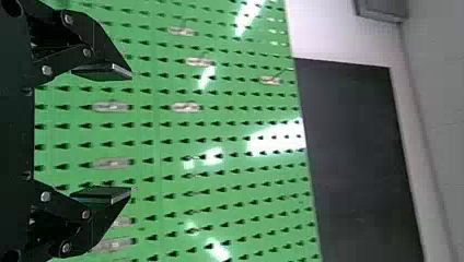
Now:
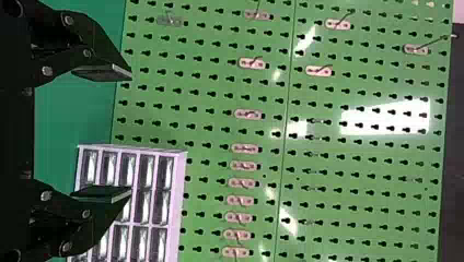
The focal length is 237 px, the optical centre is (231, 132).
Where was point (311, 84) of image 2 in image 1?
[180, 121]
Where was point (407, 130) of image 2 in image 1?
[277, 152]
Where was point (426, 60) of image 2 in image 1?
[280, 89]
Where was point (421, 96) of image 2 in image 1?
[282, 120]
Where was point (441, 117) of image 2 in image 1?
[301, 136]
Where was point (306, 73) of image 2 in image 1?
[174, 111]
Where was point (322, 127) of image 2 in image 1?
[197, 163]
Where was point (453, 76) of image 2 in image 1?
[304, 100]
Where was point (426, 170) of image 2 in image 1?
[298, 185]
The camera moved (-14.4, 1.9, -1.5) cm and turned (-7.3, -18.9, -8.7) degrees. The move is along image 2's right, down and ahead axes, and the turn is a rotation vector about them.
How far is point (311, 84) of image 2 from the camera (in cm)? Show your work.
Match in image 1: (180, 121)
Lens distortion: small
Without the rotation = (180, 121) rotated by (7.3, 18.9, 8.7) degrees = (263, 89)
Disparity in x = 263 - 311 = -48 px
Pixels from centre = 263 - 231 = 32 px
Depth = (focal length × move right - pixels from centre × move ahead) / disparity = (237 × (-14.4) - 32 × (-1.5)) / (-48) = (-3412.8 - (-48)) / (-48) = -3364.8 / (-48) = 70.1 cm
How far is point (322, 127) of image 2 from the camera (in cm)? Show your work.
Match in image 1: (197, 163)
Lens distortion: small
Without the rotation = (197, 163) rotated by (7.3, 18.9, 8.7) degrees = (274, 133)
Disparity in x = 274 - 322 = -48 px
Pixels from centre = 274 - 231 = 43 px
Depth = (focal length × move right - pixels from centre × move ahead) / disparity = (237 × (-14.4) - 43 × (-1.5)) / (-48) = (-3412.8 - (-64.5)) / (-48) = -3348.3 / (-48) = 69.8 cm
